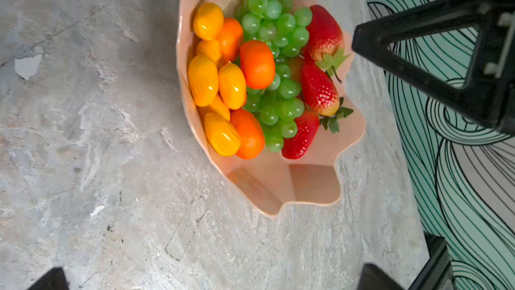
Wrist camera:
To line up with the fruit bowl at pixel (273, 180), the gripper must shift right.
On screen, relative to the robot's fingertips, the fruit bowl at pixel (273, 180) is higher.
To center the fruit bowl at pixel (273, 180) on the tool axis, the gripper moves 2.2 inches right and 4.0 inches down.
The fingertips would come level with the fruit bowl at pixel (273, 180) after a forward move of 6.4 inches.
